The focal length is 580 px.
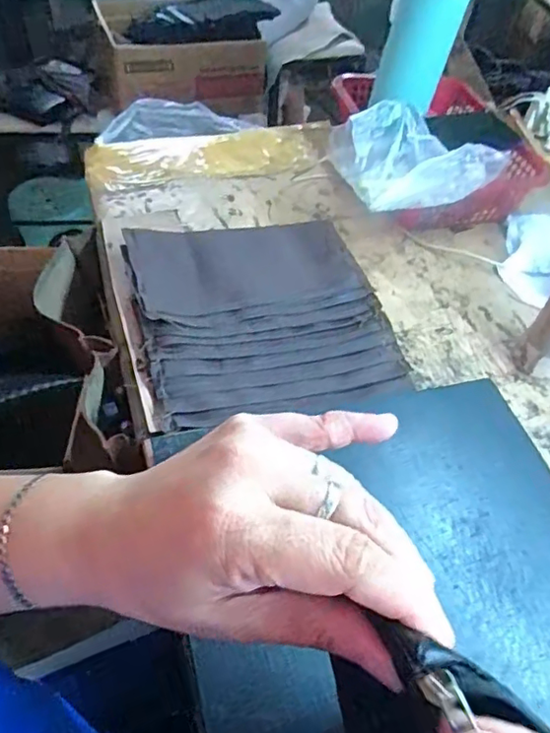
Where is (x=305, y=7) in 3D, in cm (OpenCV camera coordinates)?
(10.8, -128.6, 208.0)

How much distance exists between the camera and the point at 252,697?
1.114 feet

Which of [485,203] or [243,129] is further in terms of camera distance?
[243,129]

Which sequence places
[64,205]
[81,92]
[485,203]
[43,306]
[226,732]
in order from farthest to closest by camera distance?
[64,205] → [81,92] → [485,203] → [43,306] → [226,732]

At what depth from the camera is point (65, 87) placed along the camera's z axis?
4.856 feet

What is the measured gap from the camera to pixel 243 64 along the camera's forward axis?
142.7cm

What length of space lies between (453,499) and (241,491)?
0.990 ft

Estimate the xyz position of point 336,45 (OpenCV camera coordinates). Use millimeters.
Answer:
(206, -1071, 1939)

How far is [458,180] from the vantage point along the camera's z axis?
2.038ft

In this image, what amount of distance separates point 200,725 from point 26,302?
2.573 feet

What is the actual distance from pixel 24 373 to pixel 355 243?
0.487 m

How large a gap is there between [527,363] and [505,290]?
12.0 centimetres

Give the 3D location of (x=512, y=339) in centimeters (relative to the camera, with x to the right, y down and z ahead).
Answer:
(24.2, -2.8, 59.3)

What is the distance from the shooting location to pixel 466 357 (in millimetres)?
569

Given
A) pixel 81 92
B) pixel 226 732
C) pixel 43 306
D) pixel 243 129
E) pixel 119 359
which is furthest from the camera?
pixel 81 92

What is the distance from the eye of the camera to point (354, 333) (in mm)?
560

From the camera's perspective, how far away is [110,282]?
1.970 feet

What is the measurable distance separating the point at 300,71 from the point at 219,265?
1.653 metres

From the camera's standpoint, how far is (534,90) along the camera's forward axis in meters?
0.878

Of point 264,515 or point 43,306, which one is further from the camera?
point 43,306

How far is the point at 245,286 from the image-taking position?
22.98 inches

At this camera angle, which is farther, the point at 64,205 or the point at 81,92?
the point at 64,205

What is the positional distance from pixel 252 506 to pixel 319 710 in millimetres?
224
